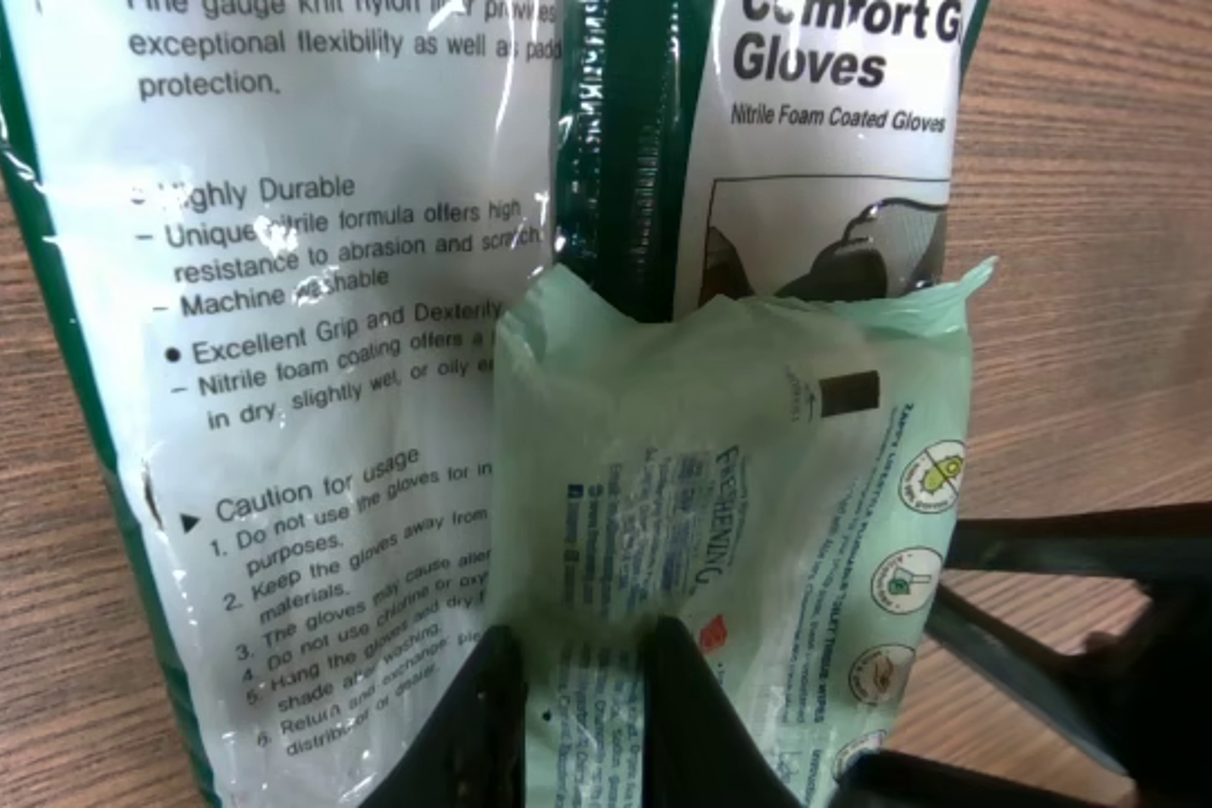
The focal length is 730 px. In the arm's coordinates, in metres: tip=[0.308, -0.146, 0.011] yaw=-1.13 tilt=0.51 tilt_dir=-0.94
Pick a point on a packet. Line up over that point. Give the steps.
Packet: pixel (759, 111)
Going straight down, the gripper lands at: (578, 663)
Offset right in the image ≈ 0.036 m
Offset up in the image ≈ 0.068 m
Image right, in the arm's axes = (cos(yaw), sin(yaw)) = (cos(-1.13), sin(-1.13)) = (0.427, -0.904)
Image up, in the arm's axes = (-sin(yaw), cos(yaw)) = (0.904, 0.427)
Move = offset right * image right + offset up * image up = 0.036 * (0.427, -0.904) + 0.068 * (0.904, 0.427) = (0.077, -0.004) m
Goal = tip + move = (0.308, -0.146) + (0.077, -0.004) = (0.385, -0.150) m
Length of the move = sqrt(0.077^2 + (-0.004)^2) = 0.077 m
Lined up before moving (within 0.02 m)? 0.077 >= 0.02, so no
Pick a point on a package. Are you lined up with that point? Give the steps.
Package: pixel (730, 458)
Going straight down, the gripper lands at: (578, 663)
Offset right in the image ≈ 0.020 m
Offset up in the image ≈ 0.027 m
Image right, in the arm's axes = (cos(yaw), sin(yaw)) = (cos(-1.13), sin(-1.13)) = (0.427, -0.904)
Image up, in the arm's axes = (-sin(yaw), cos(yaw)) = (0.904, 0.427)
Move = offset right * image right + offset up * image up = 0.020 * (0.427, -0.904) + 0.027 * (0.904, 0.427) = (0.033, -0.007) m
Goal = tip + move = (0.308, -0.146) + (0.033, -0.007) = (0.341, -0.153) m
Length of the move = sqrt(0.033^2 + (-0.007)^2) = 0.034 m
Lined up (within 0.02 m)? 0.034 >= 0.02, so no
